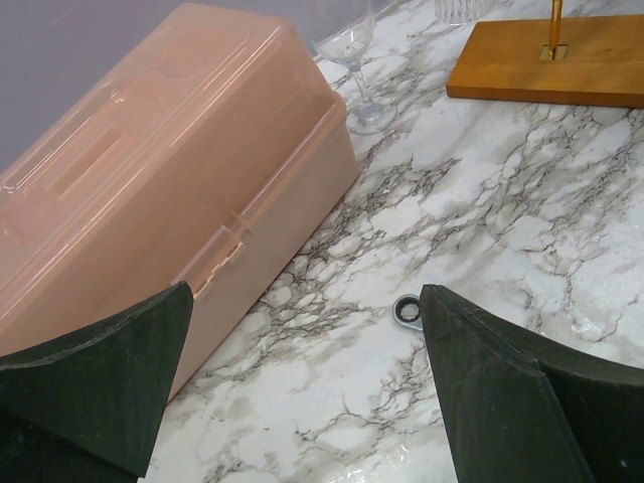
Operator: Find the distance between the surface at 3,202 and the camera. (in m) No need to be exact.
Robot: I'd say 0.35m.
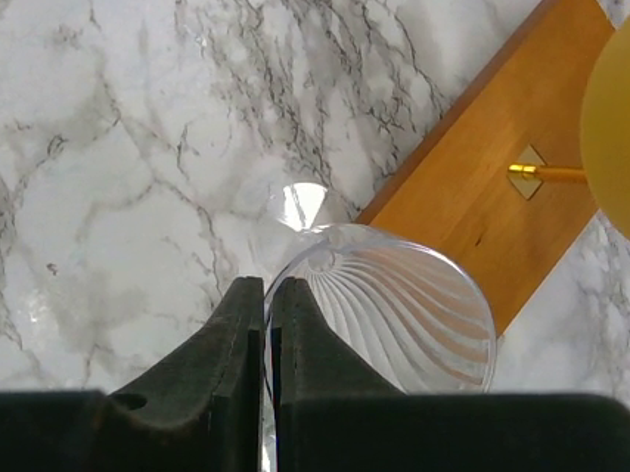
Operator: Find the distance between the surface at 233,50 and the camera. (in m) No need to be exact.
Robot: I'd say 0.34m.
